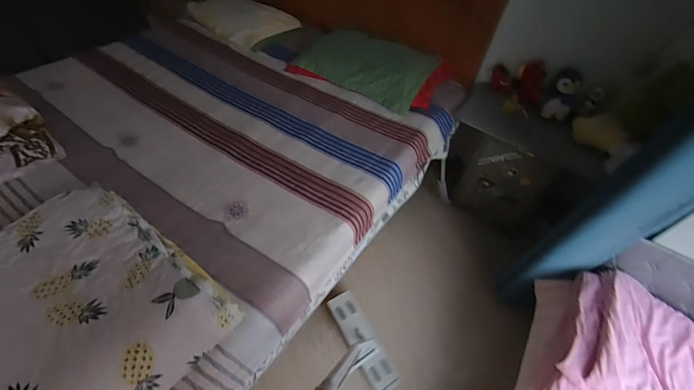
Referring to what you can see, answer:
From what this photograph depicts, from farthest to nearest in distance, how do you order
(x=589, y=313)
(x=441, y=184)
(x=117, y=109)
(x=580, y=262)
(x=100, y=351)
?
(x=441, y=184), (x=117, y=109), (x=580, y=262), (x=589, y=313), (x=100, y=351)

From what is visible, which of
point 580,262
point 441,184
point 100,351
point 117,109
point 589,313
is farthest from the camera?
point 441,184

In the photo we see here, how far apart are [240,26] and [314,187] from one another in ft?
4.435

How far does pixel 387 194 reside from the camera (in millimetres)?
1255

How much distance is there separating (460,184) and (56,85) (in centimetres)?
197.2

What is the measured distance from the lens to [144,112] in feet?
4.524

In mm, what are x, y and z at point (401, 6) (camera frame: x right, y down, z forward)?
(279, -964, 1633)

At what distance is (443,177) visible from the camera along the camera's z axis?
1647 mm

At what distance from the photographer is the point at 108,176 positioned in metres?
1.143

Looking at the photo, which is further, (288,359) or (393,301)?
(393,301)

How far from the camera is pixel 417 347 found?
1.416m

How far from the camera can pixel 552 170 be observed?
1.509 metres

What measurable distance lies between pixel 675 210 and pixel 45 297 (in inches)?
63.87

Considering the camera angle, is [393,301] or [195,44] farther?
[195,44]

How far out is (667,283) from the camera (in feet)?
3.459

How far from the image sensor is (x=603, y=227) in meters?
1.089

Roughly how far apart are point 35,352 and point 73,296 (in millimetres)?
126

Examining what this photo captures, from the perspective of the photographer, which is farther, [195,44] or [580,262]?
[195,44]

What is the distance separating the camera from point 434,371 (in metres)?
1.405

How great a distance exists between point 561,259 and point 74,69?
7.214 feet

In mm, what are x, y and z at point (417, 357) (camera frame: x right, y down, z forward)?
(306, 708, 1392)

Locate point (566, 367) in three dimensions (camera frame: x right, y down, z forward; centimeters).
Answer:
(64.1, 50.5, 93.9)

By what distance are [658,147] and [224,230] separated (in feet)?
4.425
